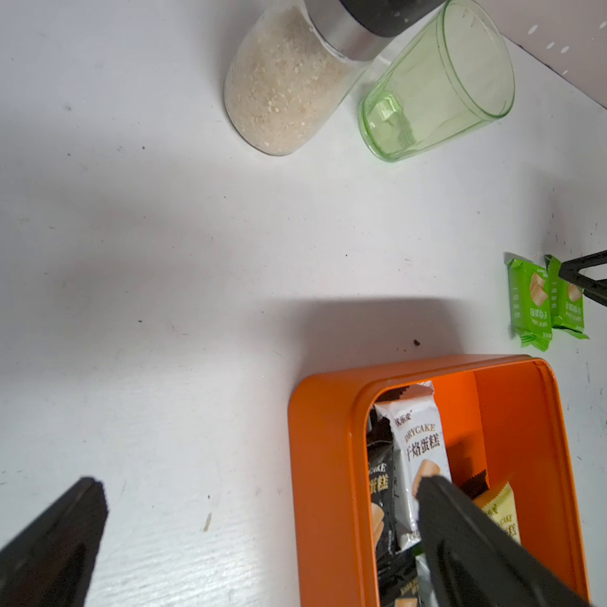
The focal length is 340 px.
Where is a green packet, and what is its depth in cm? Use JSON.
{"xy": [527, 274], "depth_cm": 32.5}
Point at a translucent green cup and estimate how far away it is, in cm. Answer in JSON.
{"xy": [442, 91], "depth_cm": 20.1}
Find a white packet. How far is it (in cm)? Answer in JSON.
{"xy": [412, 414], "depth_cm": 20.2}
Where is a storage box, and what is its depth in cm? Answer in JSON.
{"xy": [496, 395], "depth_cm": 27.0}
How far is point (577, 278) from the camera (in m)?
0.317
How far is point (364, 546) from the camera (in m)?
0.150
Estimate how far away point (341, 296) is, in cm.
23.2
